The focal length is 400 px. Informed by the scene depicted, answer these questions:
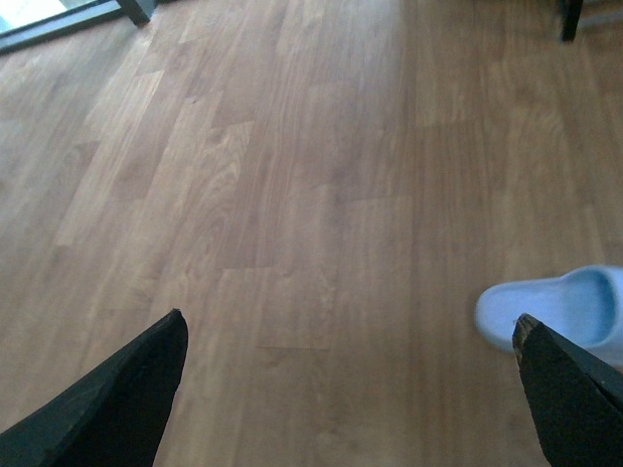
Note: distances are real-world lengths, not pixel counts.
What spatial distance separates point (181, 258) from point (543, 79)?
0.70 metres

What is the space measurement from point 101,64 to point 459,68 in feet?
3.62

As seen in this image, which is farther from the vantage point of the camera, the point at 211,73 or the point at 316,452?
the point at 211,73

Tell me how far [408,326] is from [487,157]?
296mm

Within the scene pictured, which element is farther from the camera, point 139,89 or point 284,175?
point 139,89

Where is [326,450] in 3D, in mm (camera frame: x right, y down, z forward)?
(19, 278, 507)

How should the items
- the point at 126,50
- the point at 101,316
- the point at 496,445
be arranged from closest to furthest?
the point at 496,445
the point at 101,316
the point at 126,50

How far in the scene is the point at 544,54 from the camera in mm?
695

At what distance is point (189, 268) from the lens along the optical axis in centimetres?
72.5

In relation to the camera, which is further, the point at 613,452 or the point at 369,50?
the point at 369,50

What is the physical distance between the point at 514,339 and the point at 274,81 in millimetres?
916

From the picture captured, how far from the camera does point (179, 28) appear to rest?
1228 millimetres

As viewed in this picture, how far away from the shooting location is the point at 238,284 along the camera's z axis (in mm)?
668

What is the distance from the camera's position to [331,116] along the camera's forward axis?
0.80 m

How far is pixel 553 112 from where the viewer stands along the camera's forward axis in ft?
2.07

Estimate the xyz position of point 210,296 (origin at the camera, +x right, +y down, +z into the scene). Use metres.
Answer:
(-0.170, 0.106, 0.676)

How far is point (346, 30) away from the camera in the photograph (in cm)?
93.8

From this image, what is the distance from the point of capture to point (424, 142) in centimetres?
68.5

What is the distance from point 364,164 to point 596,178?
0.34 metres

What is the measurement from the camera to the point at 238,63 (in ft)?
3.34

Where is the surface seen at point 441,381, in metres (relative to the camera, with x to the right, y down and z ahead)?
(0.163, 0.187, 0.501)

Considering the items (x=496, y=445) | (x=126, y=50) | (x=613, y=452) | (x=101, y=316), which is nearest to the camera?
(x=613, y=452)
